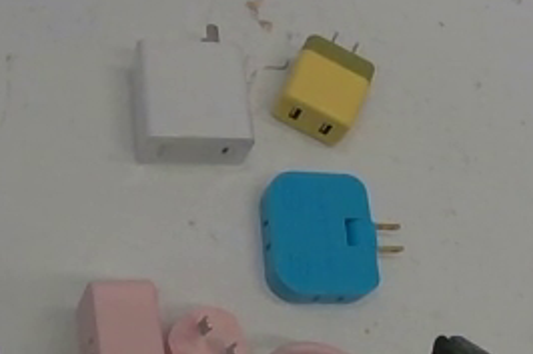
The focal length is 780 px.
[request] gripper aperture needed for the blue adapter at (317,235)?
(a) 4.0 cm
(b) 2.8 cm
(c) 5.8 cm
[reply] (c)
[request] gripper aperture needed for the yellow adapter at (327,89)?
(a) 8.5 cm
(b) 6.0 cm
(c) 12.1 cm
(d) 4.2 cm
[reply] (d)
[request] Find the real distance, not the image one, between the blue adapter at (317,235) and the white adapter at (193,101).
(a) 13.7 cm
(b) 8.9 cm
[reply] (b)
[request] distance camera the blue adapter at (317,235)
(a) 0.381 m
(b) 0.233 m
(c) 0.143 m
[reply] (a)
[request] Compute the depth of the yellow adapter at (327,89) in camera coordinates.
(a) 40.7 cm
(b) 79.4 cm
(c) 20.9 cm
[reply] (a)
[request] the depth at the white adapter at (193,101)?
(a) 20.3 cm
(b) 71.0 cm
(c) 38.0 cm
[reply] (c)
